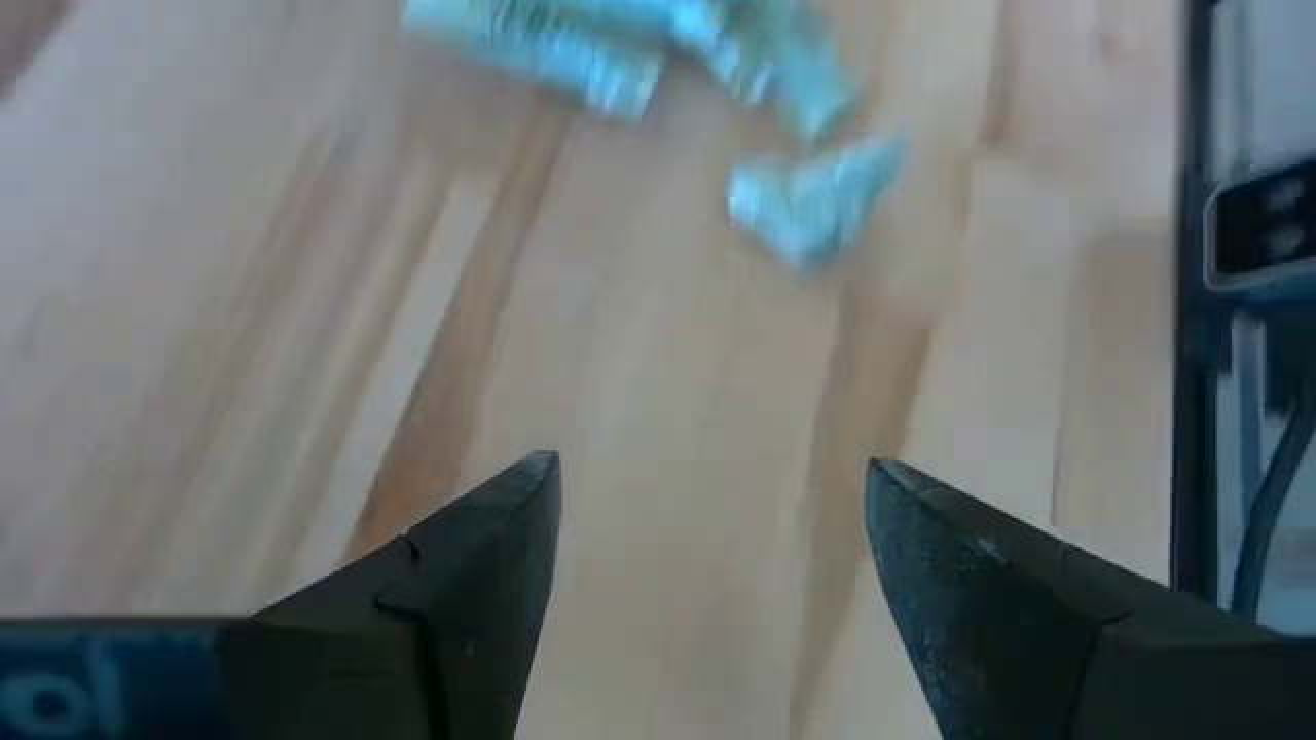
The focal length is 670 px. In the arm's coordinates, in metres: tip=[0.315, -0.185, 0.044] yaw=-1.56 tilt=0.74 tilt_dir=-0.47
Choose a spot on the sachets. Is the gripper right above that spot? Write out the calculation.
Sachets: pixel (811, 196)
Where the gripper would land: (631, 516)
Gap right in the image: about 0.043 m
Gap up in the image: about 0.082 m
Image right, in the arm's axes = (cos(yaw), sin(yaw)) = (cos(-1.56), sin(-1.56)) = (0.011, -1.000)
Image up, in the arm's axes = (-sin(yaw), cos(yaw)) = (1.000, 0.011)
Move = gap right * image right + gap up * image up = 0.043 * (0.011, -1.000) + 0.082 * (1.000, 0.011) = (0.082, -0.042) m
New position = tip + move = (0.315, -0.185) + (0.082, -0.042) = (0.397, -0.227) m
Distance to move = sqrt(0.082^2 + (-0.042)^2) = 0.092 m
Lined up (within 0.02 m)? 0.092 >= 0.02, so no
